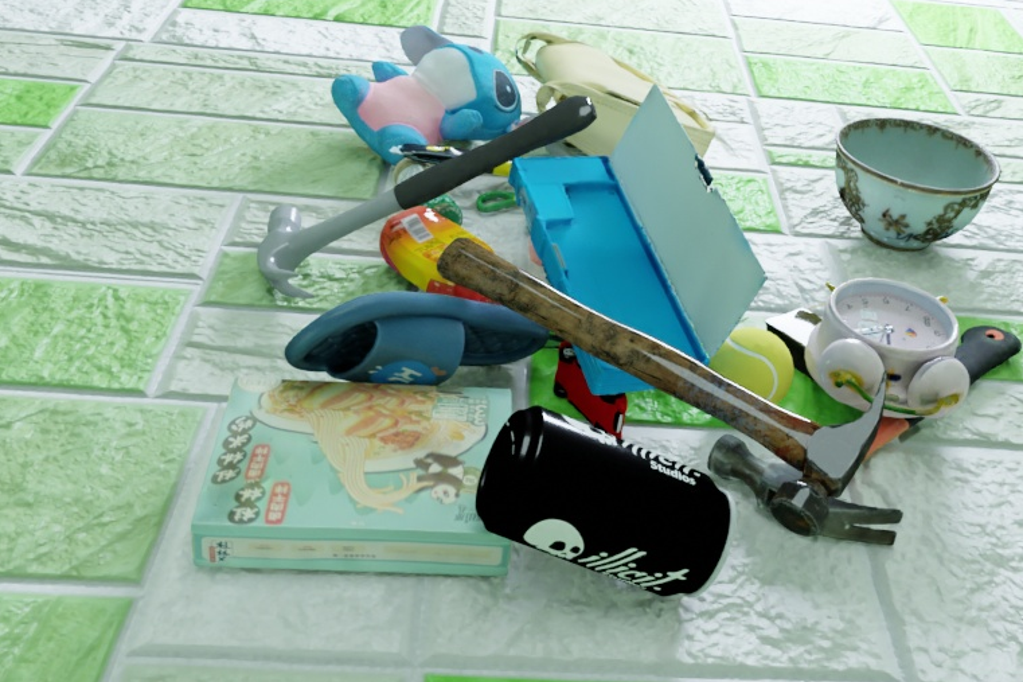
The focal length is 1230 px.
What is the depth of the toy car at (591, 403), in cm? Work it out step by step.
Opposite edges: (561, 342), (619, 438)
Physical size across the line of sight: about 8.4 cm
Apparent size = sqrt((619 - 561)^2 + (438 - 342)^2) = 112 px
Depth = focal length * physical size / apparent size = 1230 * 8.4 / 112 = 92.2 cm
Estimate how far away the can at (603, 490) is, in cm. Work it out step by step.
Opposite edges: (485, 458), (725, 549)
Physical size across the line of sight: about 15.7 cm
Apparent size = sqrt((725 - 485)^2 + (549 - 458)^2) = 257 px
Depth = focal length * physical size / apparent size = 1230 * 15.7 / 257 = 75.1 cm
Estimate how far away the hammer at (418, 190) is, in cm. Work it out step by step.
Opposite edges: (269, 284), (577, 96)
Physical size across the line of sight: about 29.7 cm
Apparent size = sqrt((577 - 269)^2 + (284 - 96)^2) = 361 px
Depth = focal length * physical size / apparent size = 1230 * 29.7 / 361 = 101.2 cm
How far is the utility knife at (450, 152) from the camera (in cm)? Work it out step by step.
Opposite edges: (398, 150), (512, 166)
Physical size across the line of sight: about 11.1 cm
Apparent size = sqrt((512 - 398)^2 + (166 - 150)^2) = 115 px
Depth = focal length * physical size / apparent size = 1230 * 11.1 / 115 = 118.7 cm
